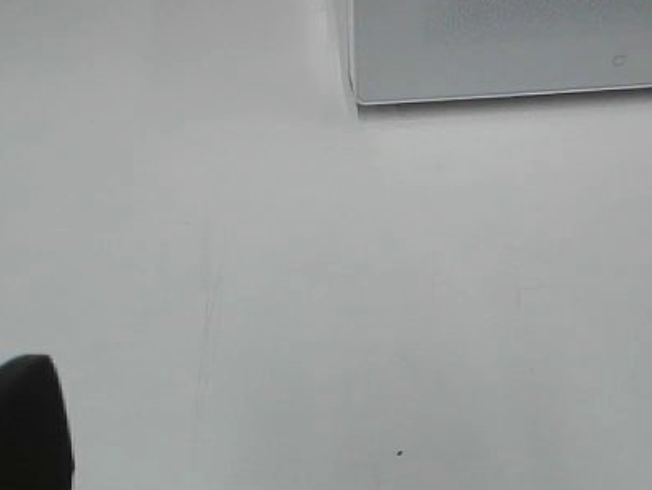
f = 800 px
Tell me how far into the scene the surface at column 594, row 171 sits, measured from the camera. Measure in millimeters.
About 494 mm.

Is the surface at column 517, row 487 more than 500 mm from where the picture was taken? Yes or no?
No.

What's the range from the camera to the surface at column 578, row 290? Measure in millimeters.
About 437 mm.

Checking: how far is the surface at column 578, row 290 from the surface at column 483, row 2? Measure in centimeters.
About 17.7 cm.

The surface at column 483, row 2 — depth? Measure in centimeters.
About 46.4 cm.

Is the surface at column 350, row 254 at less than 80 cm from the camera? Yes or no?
Yes.

